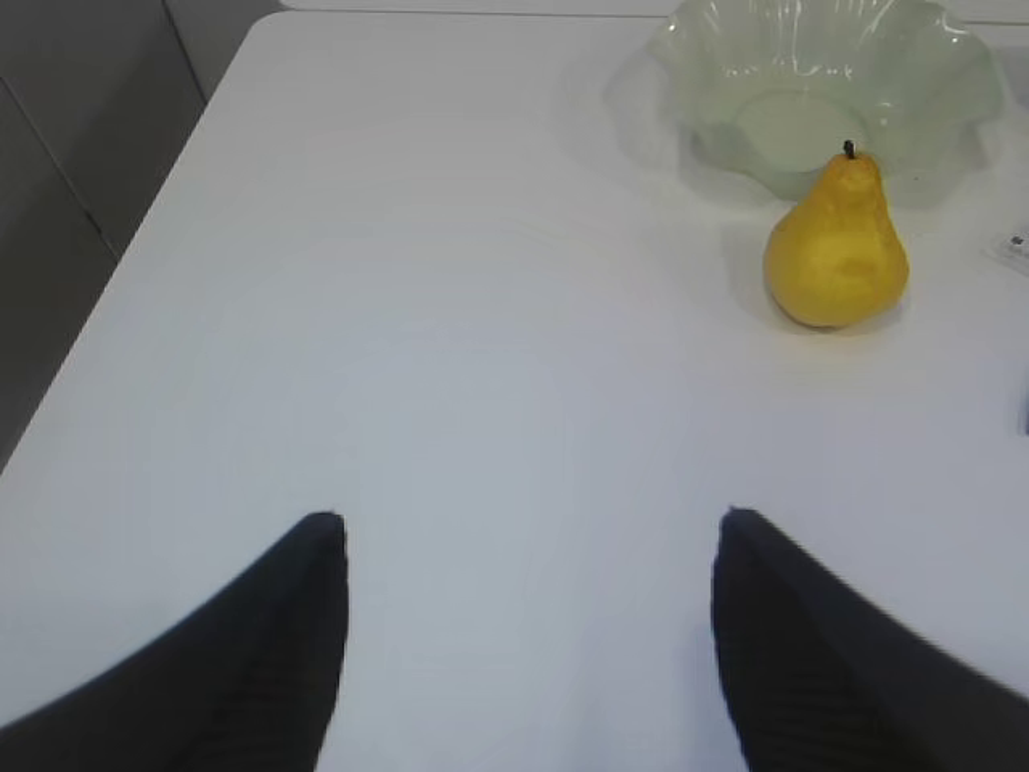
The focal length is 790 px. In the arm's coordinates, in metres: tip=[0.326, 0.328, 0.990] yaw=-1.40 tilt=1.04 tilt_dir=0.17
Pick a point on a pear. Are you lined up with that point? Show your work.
Pear: at (836, 248)
Where the gripper would land if it went straight down: below the image
Error right in the image ≈ 0.156 m
Error up in the image ≈ 0.238 m
Image right, in the arm's axes = (cos(yaw), sin(yaw)) = (cos(-1.40), sin(-1.40)) = (0.170, -0.985)
Image up, in the arm's axes = (-sin(yaw), cos(yaw)) = (0.985, 0.170)
Move = error right · image right + error up · image up = 0.156 · (0.170, -0.985) + 0.238 · (0.985, 0.170) = (0.261, -0.113) m
New position = tip + move = (0.326, 0.328) + (0.261, -0.113) = (0.587, 0.215) m
Length of the move = √(0.261² + (-0.113)²) = 0.284 m
Lined up (within 0.02 m)? 0.284 ≥ 0.02, so no
